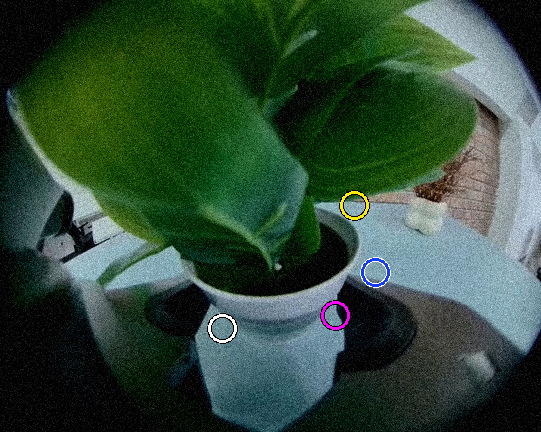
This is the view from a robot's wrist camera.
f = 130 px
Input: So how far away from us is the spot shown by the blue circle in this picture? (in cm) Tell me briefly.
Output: It's roughly 13.6 cm from the lens.
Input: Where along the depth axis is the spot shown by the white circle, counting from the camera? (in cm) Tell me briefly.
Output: I'd estimate 10.2 cm.
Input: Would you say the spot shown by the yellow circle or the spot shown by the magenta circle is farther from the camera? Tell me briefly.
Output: The spot shown by the yellow circle sits farther back.
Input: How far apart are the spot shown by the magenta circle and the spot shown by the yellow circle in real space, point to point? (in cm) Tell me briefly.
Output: Approximately 41.1 cm.
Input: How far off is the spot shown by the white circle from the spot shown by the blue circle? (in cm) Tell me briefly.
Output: They're about 19.9 cm apart.
